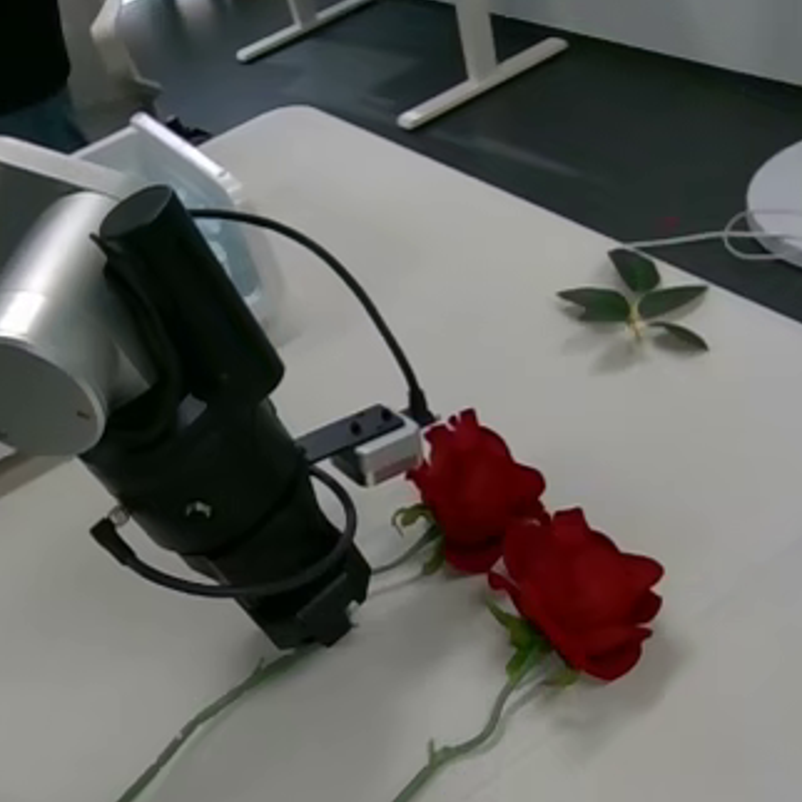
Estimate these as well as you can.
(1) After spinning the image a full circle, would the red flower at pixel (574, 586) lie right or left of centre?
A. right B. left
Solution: A
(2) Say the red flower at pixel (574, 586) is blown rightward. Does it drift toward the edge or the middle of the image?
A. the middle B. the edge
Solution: B
